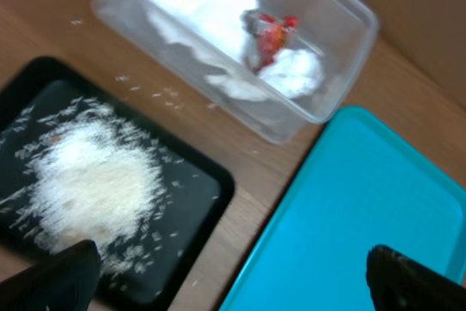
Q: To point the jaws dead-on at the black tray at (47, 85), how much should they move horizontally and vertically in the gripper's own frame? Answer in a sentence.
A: Move 0.226 m left and 0.002 m up to align with the black tray.
